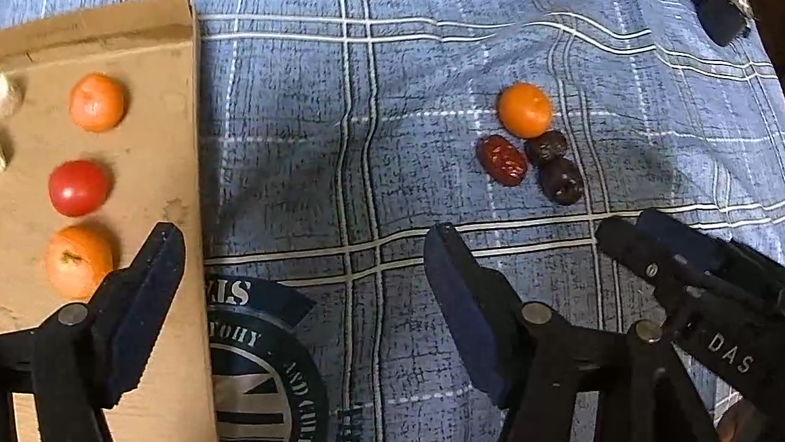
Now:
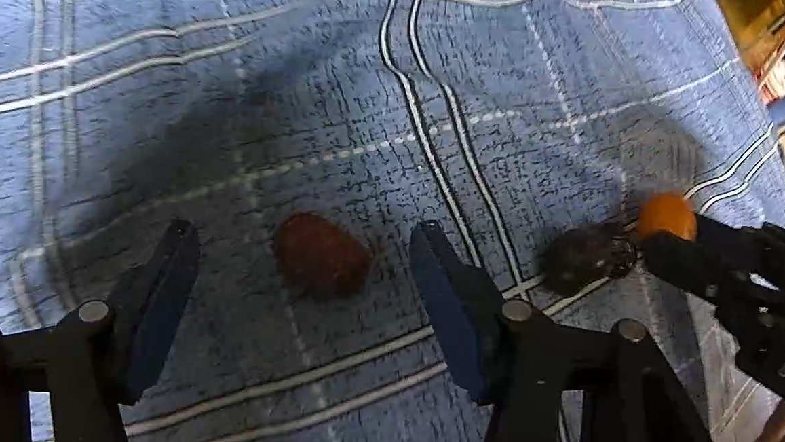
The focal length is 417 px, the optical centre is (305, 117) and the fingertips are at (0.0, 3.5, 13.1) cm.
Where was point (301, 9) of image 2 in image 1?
[509, 29]
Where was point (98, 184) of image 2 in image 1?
[391, 96]
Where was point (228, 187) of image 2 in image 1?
[465, 114]
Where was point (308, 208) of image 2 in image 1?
[503, 135]
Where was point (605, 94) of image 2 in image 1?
[673, 123]
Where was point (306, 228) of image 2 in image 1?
[500, 145]
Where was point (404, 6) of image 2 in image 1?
[564, 40]
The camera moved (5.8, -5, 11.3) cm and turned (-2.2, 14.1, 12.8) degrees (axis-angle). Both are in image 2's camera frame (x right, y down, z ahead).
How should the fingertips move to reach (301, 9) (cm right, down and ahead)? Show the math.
Same point in image 1: (509, 29)
Lens distortion: too large to triangulate
Estimated depth ≈ 15.8 cm
Right of the camera = (x - centre x) × depth / focal length = (301 - 305) × 15.8 / 417 = -0.2 cm
Down from the camera = (y - centre y) × depth / focal length = (9 - 117) × 15.8 / 417 = -4.1 cm
From the fingertips = (right, down, depth) - fingertips = (-0.2, -4.1, 15.8) - (0.0, 3.5, 13.1) = (-0.2, -7.6, 2.7) cm
If I closed now, would that point be between the fingertips? no
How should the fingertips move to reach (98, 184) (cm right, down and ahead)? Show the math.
Same point in image 1: (391, 96)
Lens distortion: too large to triangulate
Estimated depth ≈ 11.7 cm
Right of the camera ≈ -6.4 cm
Down from the camera ≈ 2.1 cm
From the fingertips = (right, down, depth) - fingertips = (-6.4, 2.1, 11.7) - (0.0, 3.5, 13.1) = (-6.4, -1.4, -1.4) cm
If I closed now, would that point be between the fingertips? no
